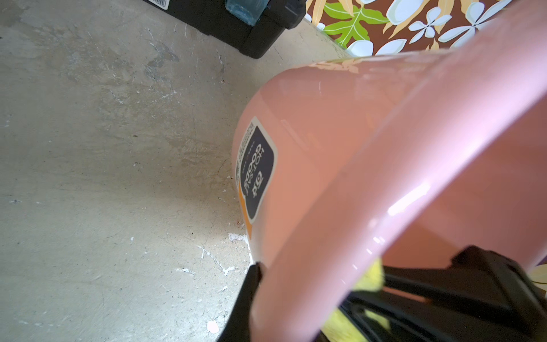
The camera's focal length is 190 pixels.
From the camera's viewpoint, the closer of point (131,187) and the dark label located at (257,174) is the dark label located at (257,174).
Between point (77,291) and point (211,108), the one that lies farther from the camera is point (211,108).
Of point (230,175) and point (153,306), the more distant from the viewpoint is point (230,175).
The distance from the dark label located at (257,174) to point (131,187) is 19 cm.
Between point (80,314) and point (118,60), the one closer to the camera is point (80,314).
